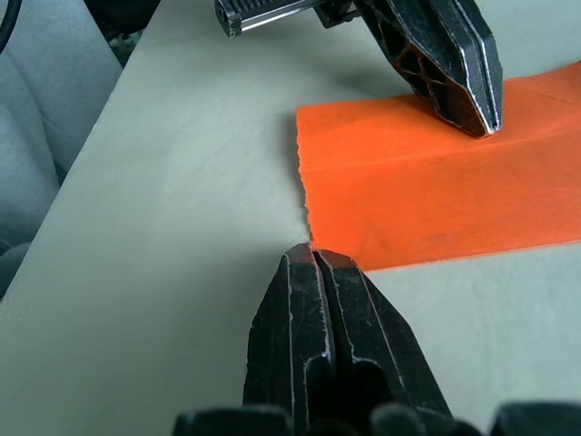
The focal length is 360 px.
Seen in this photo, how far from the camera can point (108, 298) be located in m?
0.112

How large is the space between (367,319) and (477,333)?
40 mm

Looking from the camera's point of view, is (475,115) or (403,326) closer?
(403,326)

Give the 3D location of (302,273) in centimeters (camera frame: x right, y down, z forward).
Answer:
(0.2, 1.2, 7.4)

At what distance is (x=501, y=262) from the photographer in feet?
0.315

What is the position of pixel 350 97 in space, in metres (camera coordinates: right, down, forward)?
(0.025, -0.050, 0.149)

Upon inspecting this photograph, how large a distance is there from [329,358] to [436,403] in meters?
0.017

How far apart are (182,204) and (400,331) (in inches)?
3.67

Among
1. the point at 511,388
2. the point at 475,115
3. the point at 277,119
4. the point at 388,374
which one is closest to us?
the point at 388,374

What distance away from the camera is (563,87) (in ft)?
0.420

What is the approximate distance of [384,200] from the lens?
0.110 meters

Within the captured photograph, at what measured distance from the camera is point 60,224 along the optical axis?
5.31 inches

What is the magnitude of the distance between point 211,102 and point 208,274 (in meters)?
0.093

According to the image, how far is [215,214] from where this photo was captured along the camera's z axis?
0.409 ft

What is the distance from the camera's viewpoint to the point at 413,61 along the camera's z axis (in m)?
0.119

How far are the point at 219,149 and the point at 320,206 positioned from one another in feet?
0.186

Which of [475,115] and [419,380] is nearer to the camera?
[419,380]

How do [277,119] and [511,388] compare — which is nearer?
[511,388]

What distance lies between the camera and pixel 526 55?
5.70 inches

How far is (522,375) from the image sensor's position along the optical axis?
0.263 feet

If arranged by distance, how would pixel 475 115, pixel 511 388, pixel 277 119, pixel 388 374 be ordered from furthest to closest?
1. pixel 277 119
2. pixel 475 115
3. pixel 511 388
4. pixel 388 374

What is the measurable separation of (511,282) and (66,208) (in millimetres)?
156

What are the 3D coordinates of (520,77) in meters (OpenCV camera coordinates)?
(0.090, -0.054, 0.138)
